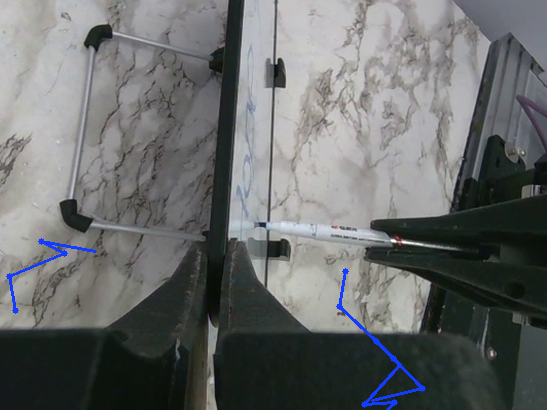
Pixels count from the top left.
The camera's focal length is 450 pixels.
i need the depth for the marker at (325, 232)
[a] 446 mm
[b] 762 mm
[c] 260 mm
[c]
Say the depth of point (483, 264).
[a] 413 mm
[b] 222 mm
[b]
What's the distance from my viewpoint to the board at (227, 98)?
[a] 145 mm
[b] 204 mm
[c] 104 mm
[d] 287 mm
[a]
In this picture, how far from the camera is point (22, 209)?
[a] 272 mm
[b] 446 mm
[a]
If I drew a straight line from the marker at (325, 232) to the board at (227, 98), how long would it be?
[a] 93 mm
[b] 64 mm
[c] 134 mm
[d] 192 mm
[c]
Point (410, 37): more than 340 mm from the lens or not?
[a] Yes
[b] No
[a]
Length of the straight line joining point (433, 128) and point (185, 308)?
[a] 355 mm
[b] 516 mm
[b]
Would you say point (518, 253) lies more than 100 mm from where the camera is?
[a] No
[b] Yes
[b]
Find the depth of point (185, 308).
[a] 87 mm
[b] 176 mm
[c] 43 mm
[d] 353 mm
[a]
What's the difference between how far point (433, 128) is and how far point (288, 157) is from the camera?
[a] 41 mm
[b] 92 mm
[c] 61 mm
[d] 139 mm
[d]
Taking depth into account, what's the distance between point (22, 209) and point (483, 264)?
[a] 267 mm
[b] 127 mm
[a]
